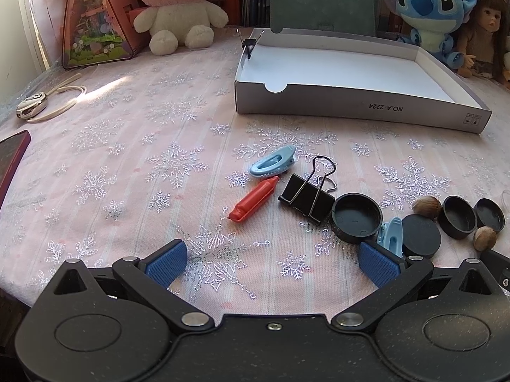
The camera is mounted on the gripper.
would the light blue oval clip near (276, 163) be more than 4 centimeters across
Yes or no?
no
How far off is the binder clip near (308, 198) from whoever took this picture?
It's 17.1 centimeters away.
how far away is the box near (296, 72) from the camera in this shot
32.5 centimeters.
